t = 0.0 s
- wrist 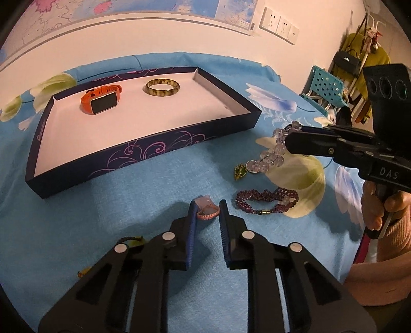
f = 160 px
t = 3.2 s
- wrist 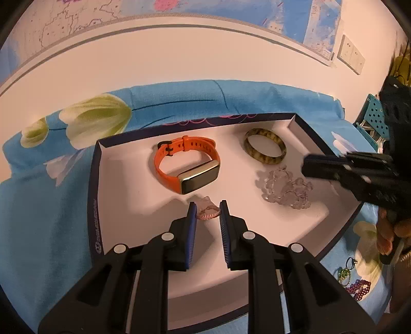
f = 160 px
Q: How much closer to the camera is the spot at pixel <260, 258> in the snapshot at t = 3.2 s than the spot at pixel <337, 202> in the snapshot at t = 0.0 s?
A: 0.110 meters
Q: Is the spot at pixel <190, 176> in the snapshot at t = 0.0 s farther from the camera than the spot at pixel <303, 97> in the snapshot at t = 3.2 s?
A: no
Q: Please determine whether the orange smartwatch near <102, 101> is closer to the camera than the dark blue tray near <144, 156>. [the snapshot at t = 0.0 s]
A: no
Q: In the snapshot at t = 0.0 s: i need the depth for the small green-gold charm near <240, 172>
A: roughly 0.162 meters
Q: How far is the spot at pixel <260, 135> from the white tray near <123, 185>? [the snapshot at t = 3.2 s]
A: roughly 0.191 meters
